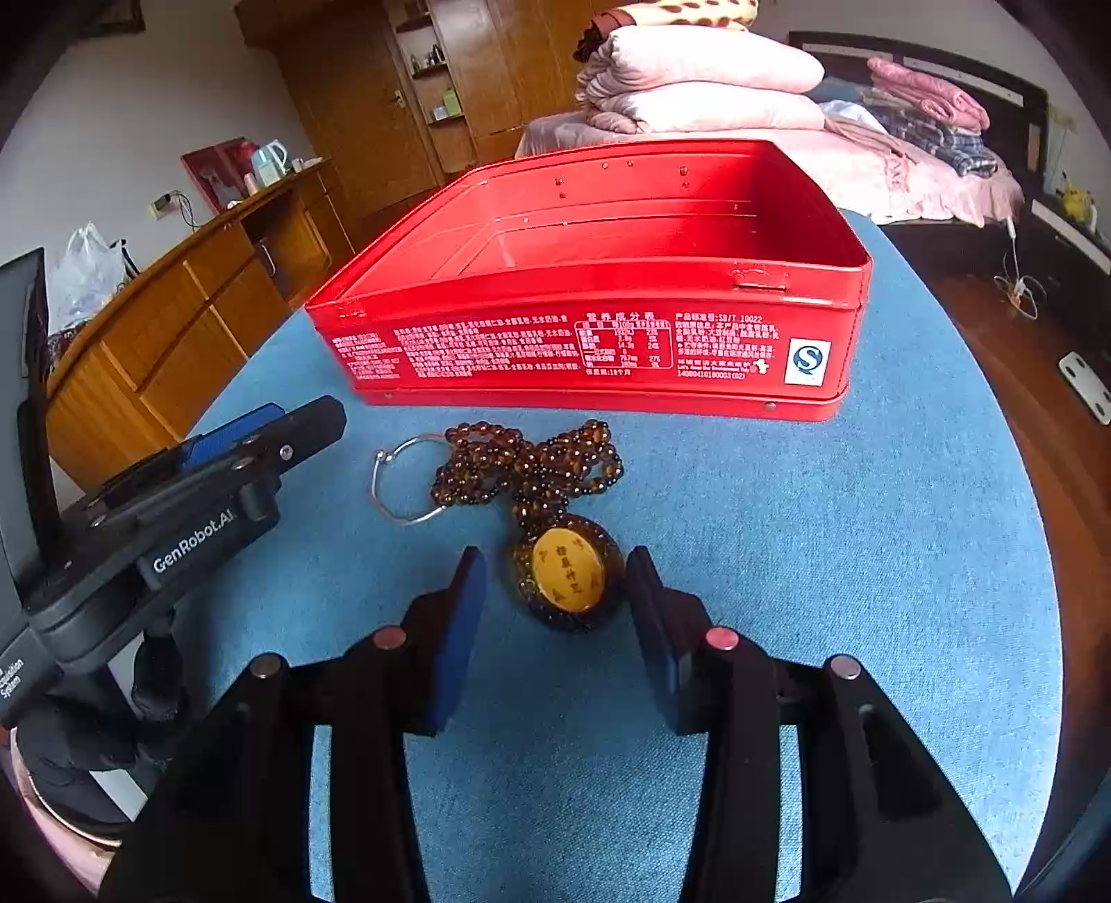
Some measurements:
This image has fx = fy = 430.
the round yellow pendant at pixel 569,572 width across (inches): 1.0
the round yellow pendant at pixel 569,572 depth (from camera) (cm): 12.0
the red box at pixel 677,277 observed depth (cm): 12.1
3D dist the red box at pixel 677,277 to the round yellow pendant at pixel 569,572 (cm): 9.5
